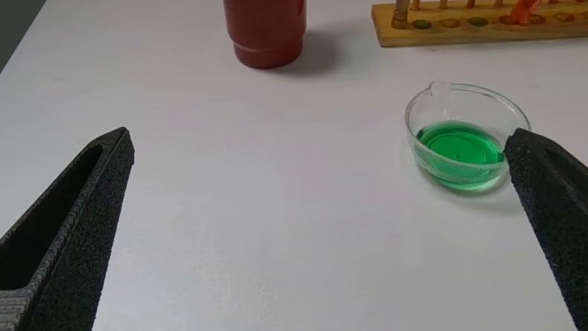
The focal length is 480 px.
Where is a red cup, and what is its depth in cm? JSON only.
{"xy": [263, 6], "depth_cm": 41.9}
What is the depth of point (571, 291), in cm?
9.5
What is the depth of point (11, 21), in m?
0.71
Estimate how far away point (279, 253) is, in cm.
32.7
